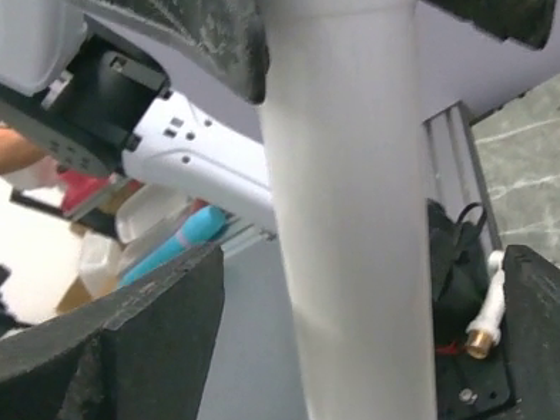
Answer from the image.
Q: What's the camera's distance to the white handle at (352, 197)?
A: 124 millimetres
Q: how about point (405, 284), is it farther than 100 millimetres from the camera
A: Yes
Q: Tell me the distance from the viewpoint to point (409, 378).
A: 144 millimetres
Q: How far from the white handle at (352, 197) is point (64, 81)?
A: 386 millimetres
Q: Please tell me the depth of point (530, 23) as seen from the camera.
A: 108 millimetres
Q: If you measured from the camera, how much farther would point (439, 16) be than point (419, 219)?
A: 535 millimetres
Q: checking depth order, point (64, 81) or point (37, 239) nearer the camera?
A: Point (64, 81)
